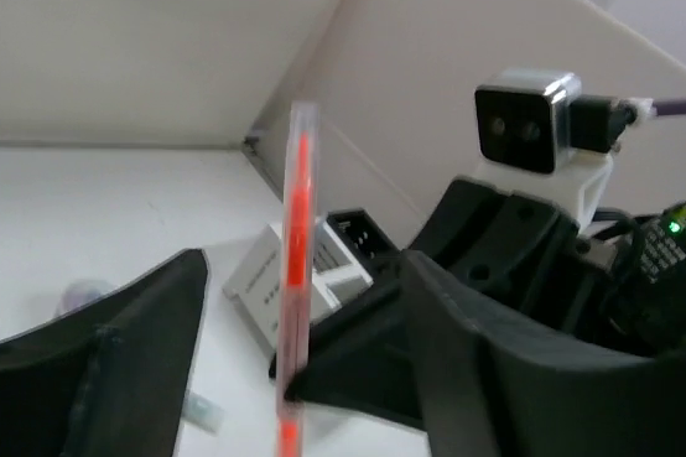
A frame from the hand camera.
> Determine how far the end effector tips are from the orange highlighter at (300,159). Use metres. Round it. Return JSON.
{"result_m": 0.03}
